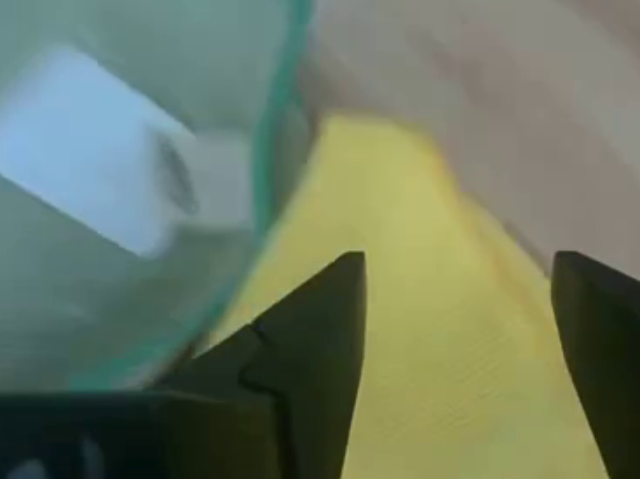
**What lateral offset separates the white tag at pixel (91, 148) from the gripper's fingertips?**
left by 9.3 centimetres

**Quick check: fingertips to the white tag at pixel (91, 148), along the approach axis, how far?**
4.3 centimetres

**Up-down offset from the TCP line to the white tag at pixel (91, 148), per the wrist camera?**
up by 1.0 centimetres

